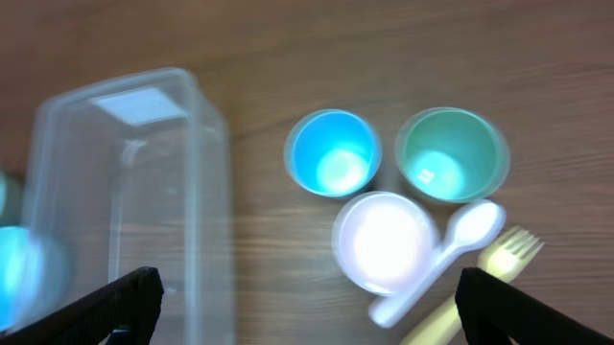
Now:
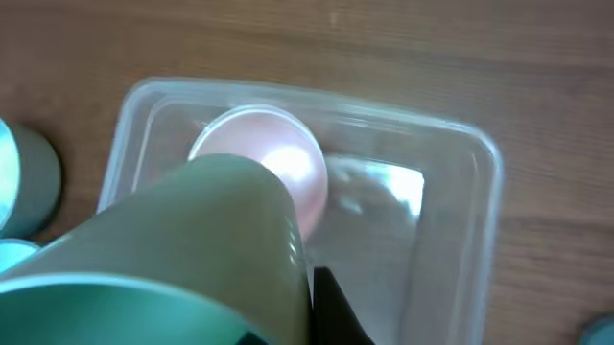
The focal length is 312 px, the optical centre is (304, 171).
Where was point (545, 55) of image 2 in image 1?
[273, 40]
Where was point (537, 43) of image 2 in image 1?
[268, 36]
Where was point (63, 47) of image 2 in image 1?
[26, 123]
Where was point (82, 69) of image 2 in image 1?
[38, 131]
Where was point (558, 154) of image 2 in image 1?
[290, 84]
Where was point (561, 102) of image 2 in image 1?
[285, 59]
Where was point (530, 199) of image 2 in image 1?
[282, 111]
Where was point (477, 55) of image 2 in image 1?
[242, 51]
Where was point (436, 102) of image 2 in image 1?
[227, 81]
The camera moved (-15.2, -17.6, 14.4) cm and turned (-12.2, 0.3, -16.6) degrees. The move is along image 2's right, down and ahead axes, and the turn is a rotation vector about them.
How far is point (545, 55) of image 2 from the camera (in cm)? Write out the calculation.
In image 1: (273, 40)
Lens distortion: small
With the camera's turn undone = (273, 40) rotated by (12.2, -0.3, 16.6) degrees = (321, -51)
Parallax in x = 321 - 545 = -224 px
Pixels from centre = 321 - 304 = 17 px
Depth = (focal length · move right - pixels from centre · move ahead) / parallax = (312 · (-15.2) - 17 · 14.4) / (-224) = (-4742.4 - 244.8) / (-224) = -4987.2 / (-224) = 22.3 cm
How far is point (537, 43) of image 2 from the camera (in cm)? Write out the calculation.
In image 1: (268, 36)
Lens distortion: small
With the camera's turn undone = (268, 36) rotated by (12.2, -0.3, 16.6) degrees = (317, -57)
Parallax in x = 317 - 537 = -220 px
Pixels from centre = 317 - 304 = 13 px
Depth = (focal length · move right - pixels from centre · move ahead) / parallax = (312 · (-15.2) - 13 · 14.4) / (-220) = (-4742.4 - 187.2) / (-220) = -4929.6 / (-220) = 22.4 cm
